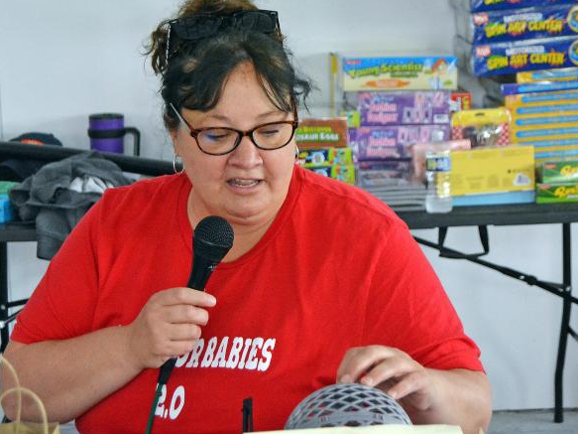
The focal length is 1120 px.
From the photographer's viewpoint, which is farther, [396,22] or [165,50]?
[396,22]

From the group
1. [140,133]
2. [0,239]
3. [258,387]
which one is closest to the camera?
[258,387]

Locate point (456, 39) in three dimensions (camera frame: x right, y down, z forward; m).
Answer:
(0.52, -0.55, 3.52)

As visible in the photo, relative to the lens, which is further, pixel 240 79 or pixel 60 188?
pixel 60 188

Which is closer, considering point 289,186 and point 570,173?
point 289,186

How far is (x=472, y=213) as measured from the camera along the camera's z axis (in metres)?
3.00

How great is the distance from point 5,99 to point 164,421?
2094 mm

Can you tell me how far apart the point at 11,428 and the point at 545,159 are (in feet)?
7.71

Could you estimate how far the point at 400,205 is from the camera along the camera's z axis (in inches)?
120

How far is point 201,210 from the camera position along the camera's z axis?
176 cm

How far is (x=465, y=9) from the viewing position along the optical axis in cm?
335

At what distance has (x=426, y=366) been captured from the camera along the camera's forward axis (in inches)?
63.6

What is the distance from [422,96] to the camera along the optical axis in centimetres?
318

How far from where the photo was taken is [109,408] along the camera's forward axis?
5.40ft

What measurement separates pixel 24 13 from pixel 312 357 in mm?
2160

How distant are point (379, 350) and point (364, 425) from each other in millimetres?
313

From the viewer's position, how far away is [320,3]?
3.48 meters

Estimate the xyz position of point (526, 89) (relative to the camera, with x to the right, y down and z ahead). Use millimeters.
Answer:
(675, -360, 3207)

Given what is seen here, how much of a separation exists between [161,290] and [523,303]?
7.38 feet

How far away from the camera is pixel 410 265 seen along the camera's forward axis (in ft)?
5.56

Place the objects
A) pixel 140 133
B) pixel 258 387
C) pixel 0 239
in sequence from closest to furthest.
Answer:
1. pixel 258 387
2. pixel 0 239
3. pixel 140 133

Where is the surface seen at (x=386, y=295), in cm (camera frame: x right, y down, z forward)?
(14, 12, 166)

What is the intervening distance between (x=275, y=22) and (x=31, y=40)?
190cm
